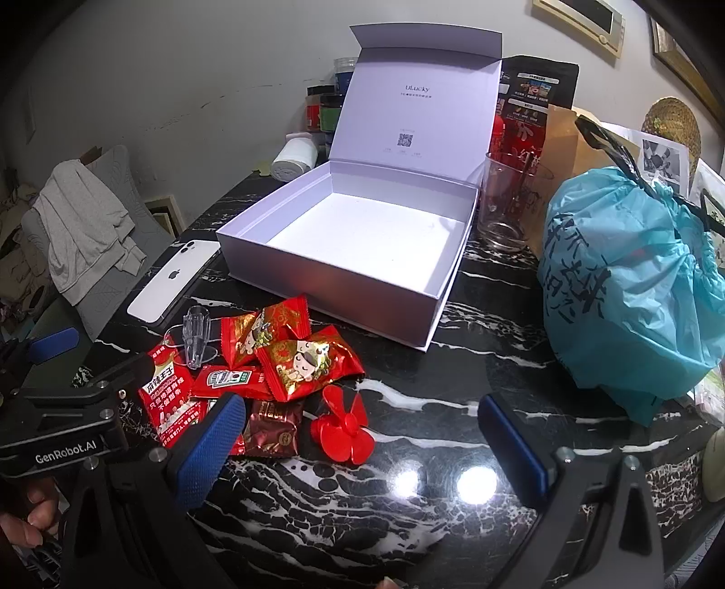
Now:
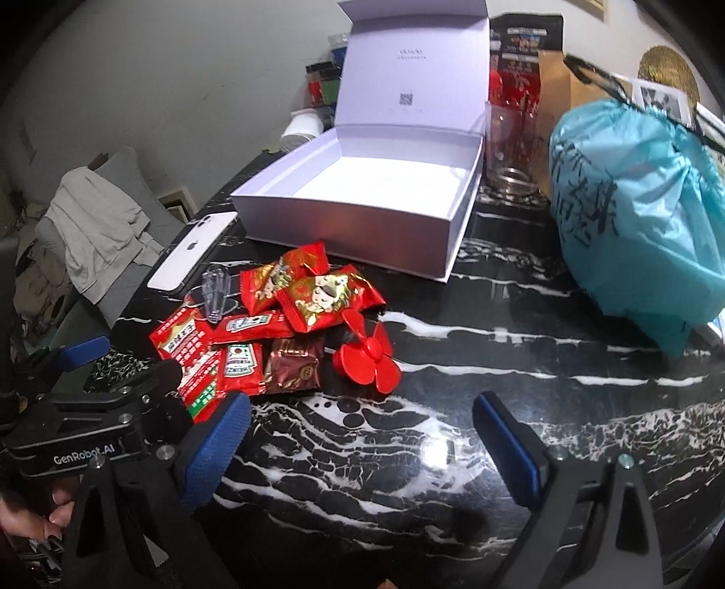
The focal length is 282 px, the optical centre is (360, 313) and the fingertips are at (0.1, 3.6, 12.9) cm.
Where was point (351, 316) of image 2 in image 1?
[331, 393]
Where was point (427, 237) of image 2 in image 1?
[411, 310]
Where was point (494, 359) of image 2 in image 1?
[465, 433]
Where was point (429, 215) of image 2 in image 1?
[415, 291]
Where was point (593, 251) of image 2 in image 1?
[575, 328]
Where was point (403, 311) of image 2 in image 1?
[381, 380]
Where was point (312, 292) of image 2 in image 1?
[293, 358]
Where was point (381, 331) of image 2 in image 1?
[359, 404]
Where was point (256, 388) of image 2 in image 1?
[235, 447]
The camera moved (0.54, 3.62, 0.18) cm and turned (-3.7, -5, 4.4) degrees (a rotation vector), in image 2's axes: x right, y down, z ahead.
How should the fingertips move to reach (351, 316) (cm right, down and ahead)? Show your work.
In image 1: (331, 393)
Lens distortion: small
Without the rotation = (331, 393) rotated by (3.7, 5, -4.4) degrees = (361, 374)
Disparity in y = 374 - 316 = 58 px
Pixels from centre = 374 - 313 = 61 px
Depth = (focal length · move down - pixels from centre · move ahead) / disparity = (282 · 3.62 - 61 · 0.18) / 58 = (1020.84 - 10.98) / 58 = 1009.86 / 58 = 17.4 cm
Right of the camera = (x - centre x) · depth / focal length = (351 - 360) · 17.4 / 282 = -0.6 cm
Down from the camera = (y - centre y) · depth / focal length = (316 - 313) · 17.4 / 282 = 0.2 cm
Offset = (right, down, depth) - fingertips = (-0.6, 0.2, 17.4) - (0.1, 3.6, 12.9) = (-0.7, -3.4, 4.5) cm
Is that point where the fingertips would close? no
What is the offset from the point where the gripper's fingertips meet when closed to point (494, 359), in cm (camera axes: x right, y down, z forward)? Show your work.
In image 1: (465, 433)
Lens distortion: too large to triangulate
Depth by eye ≈ 17.1 cm
Right of the camera ≈ 8.9 cm
Down from the camera ≈ 3.1 cm
Offset = (right, down, depth) - fingertips = (8.9, 3.1, 17.1) - (0.1, 3.6, 12.9) = (8.8, -0.5, 4.2) cm
Is that point where the fingertips would close? no
